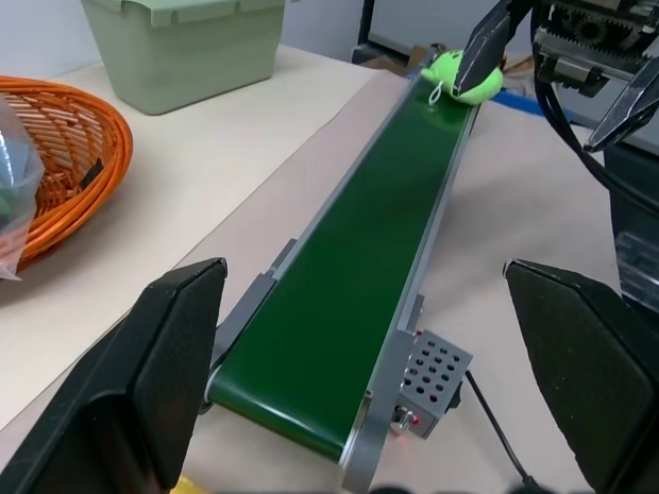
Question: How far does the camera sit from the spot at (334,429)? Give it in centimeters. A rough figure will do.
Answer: Depth: 21 centimeters.

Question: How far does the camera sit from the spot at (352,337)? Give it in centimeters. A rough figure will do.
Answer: Depth: 25 centimeters.

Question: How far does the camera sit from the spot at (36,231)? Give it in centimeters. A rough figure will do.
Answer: Depth: 29 centimeters.

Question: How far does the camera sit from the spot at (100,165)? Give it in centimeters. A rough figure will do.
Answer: Depth: 38 centimeters.

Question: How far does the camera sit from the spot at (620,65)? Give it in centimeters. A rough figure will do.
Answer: Depth: 19 centimeters.

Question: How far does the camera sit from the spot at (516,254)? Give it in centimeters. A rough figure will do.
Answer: Depth: 41 centimeters.

